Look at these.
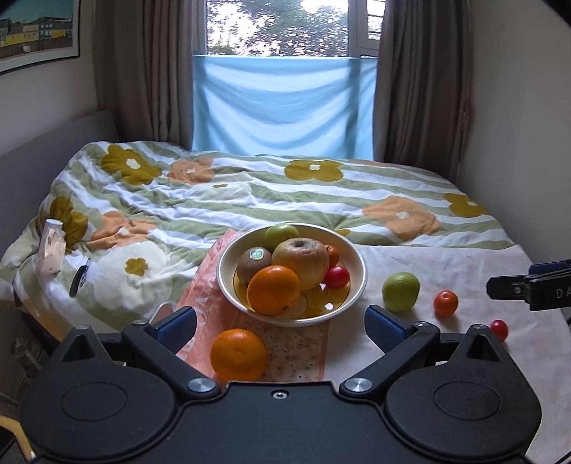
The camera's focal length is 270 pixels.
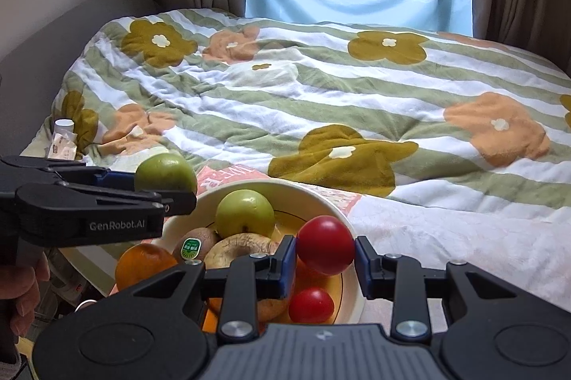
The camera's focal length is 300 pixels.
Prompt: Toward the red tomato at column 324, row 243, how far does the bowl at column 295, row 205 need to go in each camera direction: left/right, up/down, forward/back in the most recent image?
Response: 26 mm right; 2 mm down; 144 mm back

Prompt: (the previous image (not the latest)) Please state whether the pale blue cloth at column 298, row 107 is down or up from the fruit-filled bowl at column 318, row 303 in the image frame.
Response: Up

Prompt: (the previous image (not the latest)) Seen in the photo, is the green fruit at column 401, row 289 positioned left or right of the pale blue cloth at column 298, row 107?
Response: Right

